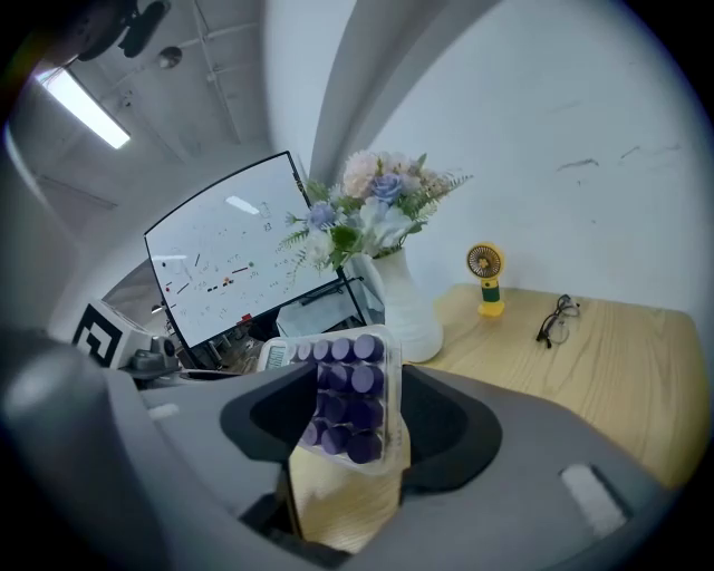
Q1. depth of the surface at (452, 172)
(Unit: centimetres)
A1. 34.2

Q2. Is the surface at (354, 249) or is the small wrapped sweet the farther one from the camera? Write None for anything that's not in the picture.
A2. None

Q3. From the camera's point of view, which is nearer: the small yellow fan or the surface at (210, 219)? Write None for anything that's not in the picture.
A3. small yellow fan

